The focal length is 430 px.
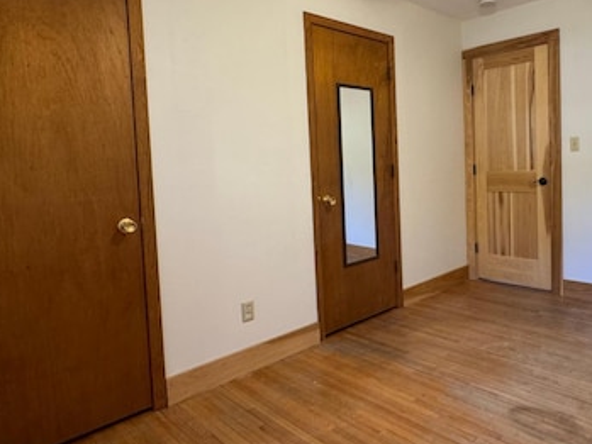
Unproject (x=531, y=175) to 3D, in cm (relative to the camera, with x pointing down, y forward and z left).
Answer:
(-40, 334, -206)

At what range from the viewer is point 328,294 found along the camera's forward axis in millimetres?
3048

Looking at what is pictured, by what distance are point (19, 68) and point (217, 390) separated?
1.79m

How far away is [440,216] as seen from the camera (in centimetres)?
370

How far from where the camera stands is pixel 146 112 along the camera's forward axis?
228cm

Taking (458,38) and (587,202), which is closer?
(587,202)

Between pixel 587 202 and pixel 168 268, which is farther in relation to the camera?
pixel 587 202

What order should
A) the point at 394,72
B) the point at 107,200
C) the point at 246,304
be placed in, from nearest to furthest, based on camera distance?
1. the point at 107,200
2. the point at 246,304
3. the point at 394,72

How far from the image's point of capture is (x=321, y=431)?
2056 mm

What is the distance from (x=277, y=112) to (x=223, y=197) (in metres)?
0.62

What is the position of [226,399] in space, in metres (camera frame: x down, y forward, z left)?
(0.91, 2.47, 0.31)

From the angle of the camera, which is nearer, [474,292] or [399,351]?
[399,351]

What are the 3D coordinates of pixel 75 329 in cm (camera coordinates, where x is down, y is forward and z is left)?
(46, 225, 93)

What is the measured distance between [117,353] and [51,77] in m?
1.28

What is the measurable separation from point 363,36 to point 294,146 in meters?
1.04

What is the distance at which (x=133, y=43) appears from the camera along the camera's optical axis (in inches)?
87.1

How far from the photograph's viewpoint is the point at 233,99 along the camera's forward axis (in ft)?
8.29

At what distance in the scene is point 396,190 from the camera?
3341 millimetres

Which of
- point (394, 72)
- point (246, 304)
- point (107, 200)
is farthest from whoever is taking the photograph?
point (394, 72)

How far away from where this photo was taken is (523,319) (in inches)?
115

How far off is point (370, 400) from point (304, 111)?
1.76m

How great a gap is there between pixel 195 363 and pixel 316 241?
0.98 meters

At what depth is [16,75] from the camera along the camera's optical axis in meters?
2.01
